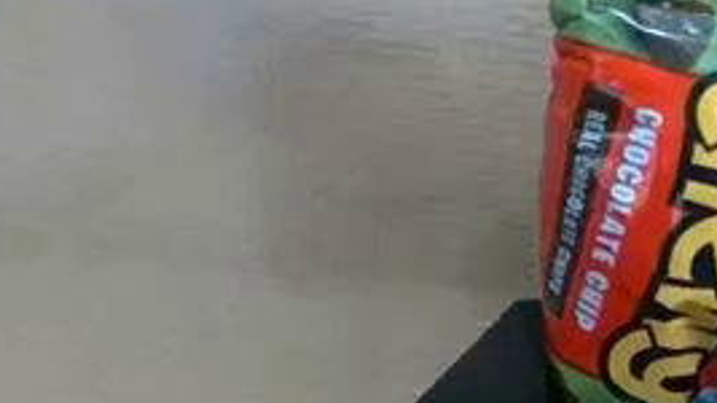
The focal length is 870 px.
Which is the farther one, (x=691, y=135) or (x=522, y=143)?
(x=522, y=143)

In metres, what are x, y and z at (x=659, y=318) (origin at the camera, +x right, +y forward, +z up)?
(0.028, 0.078, -0.011)

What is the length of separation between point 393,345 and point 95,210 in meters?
0.049

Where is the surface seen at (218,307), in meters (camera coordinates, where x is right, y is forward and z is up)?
(-0.020, 0.141, -0.016)

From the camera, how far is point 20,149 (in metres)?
0.142

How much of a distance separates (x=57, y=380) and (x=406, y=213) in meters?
0.068

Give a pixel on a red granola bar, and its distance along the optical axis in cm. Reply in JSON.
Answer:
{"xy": [696, 302], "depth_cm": 7.6}

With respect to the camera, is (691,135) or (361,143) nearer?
(691,135)

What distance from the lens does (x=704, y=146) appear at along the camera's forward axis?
0.071 meters

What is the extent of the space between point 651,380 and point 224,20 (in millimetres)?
76

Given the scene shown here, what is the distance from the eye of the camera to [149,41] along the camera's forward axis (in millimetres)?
130

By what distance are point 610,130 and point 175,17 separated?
0.073 meters

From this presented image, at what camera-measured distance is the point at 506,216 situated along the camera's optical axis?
0.121 meters

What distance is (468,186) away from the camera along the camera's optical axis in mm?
122

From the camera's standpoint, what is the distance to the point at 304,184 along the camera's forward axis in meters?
0.129

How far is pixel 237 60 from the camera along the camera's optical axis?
12.6 cm

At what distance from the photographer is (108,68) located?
0.133 m

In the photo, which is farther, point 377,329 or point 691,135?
point 377,329
